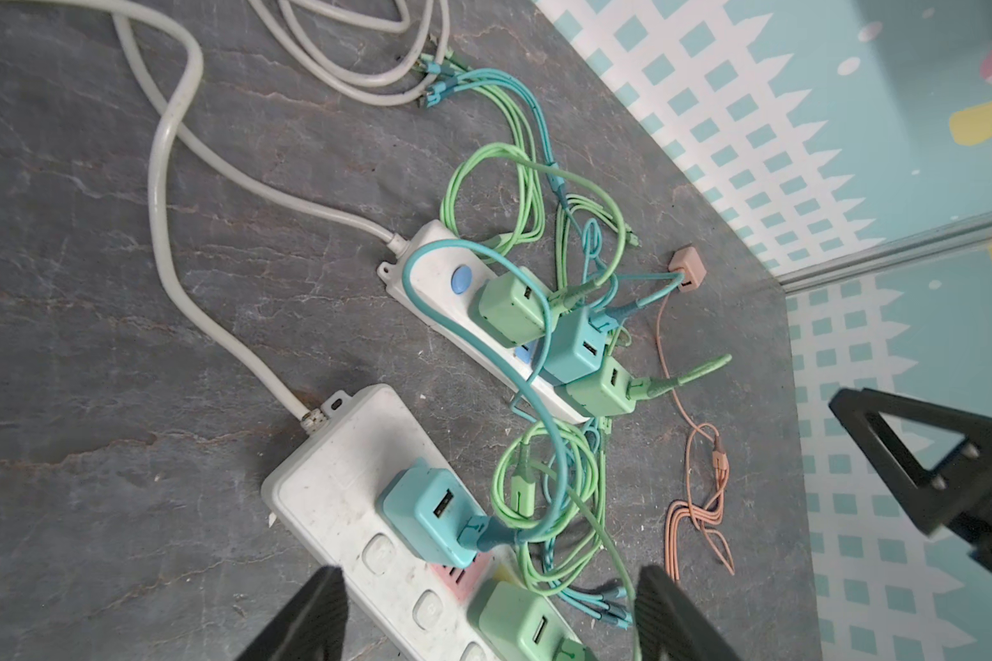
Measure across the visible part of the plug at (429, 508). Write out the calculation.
Physical span ≈ 5.3 cm
Opposite edges: (400, 473), (472, 560)
Span in the image = sqrt((472 - 400)^2 + (560 - 473)^2) = 113 px
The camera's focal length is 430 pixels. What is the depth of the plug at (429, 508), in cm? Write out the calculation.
Depth = focal length * physical span / span in the image = 430 * 5.3 / 113 = 20.2 cm
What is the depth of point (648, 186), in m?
0.55
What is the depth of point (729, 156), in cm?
64.2
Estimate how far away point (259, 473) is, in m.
0.22
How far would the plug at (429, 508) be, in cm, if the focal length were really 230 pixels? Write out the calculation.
Depth = focal length * physical span / span in the image = 230 * 5.3 / 113 = 10.8 cm
